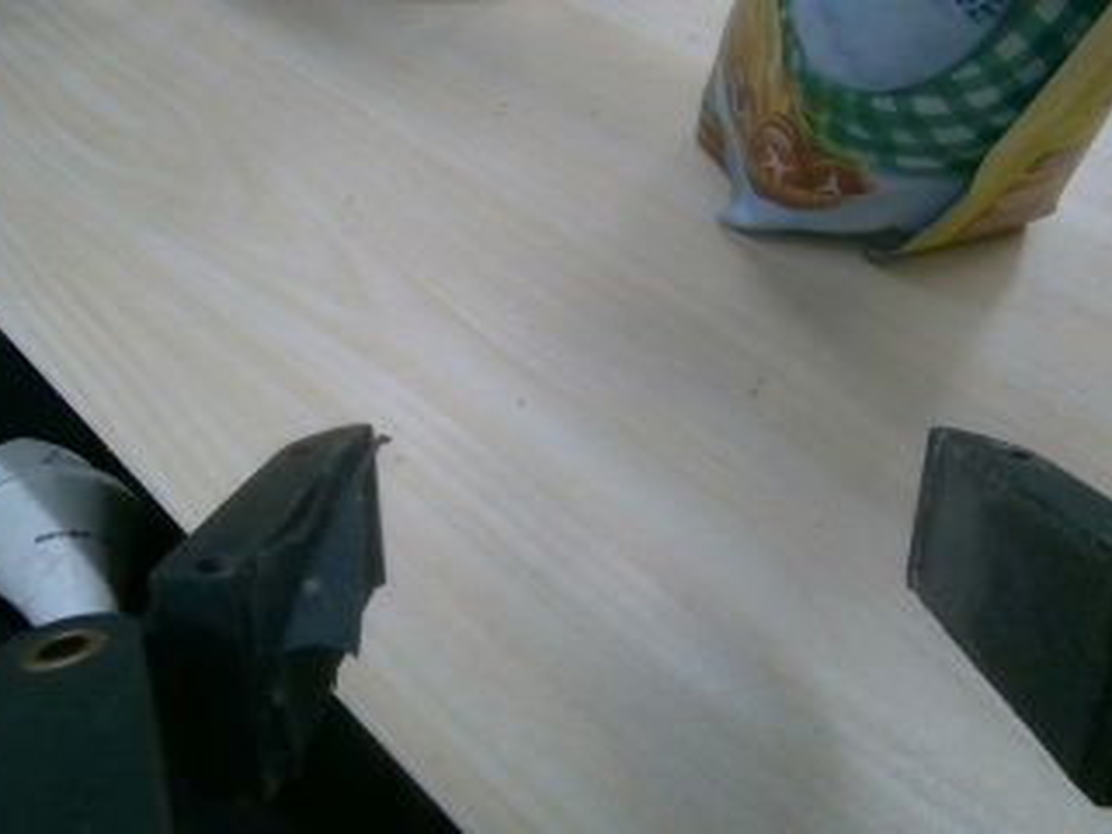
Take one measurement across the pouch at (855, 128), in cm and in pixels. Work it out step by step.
Real size ~ 9.2 cm
Endpoints: (700, 128), (1099, 128)
Size in pixels = 1099 - 700 = 399 px
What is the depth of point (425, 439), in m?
0.158
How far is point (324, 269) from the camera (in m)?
0.186
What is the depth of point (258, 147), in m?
0.214
